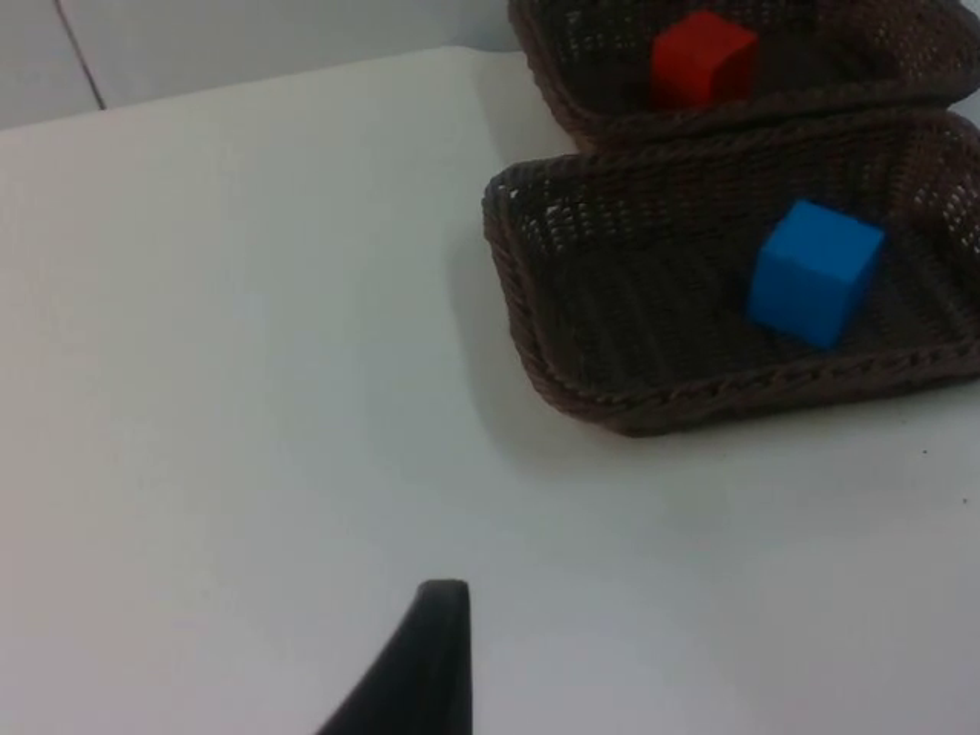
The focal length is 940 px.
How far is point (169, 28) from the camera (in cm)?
67.9
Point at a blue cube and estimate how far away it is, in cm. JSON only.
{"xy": [815, 267], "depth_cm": 48.2}
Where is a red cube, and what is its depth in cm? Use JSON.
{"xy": [706, 54], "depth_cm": 60.2}
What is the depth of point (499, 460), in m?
0.490
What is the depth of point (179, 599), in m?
0.445
